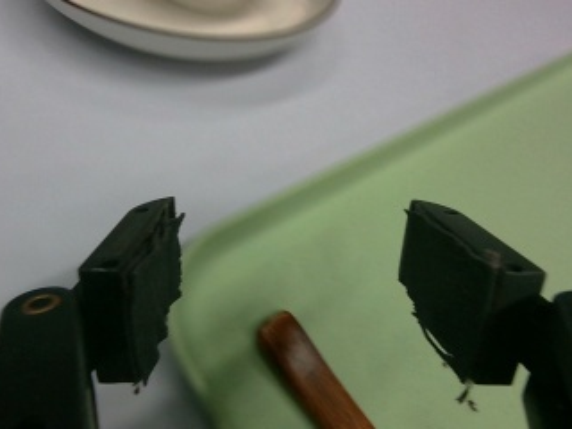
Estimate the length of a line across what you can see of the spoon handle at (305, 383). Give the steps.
Real size ~ 1.3 cm
Edge pixels: (294, 392), (327, 368)
Size in the image = sqrt((327 - 294)**2 + (392 - 368)**2) = 41 px
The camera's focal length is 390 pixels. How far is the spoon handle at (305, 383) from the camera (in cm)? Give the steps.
Distance from the camera = focal length * real size / size in the image = 390 * 1.3 / 41 = 12.4 cm
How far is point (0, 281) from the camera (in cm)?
12.9
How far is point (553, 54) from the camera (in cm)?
30.6
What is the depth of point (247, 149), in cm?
18.4
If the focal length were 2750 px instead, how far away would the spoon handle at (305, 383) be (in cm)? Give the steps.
Distance from the camera = focal length * real size / size in the image = 2750 * 1.3 / 41 = 87.2 cm
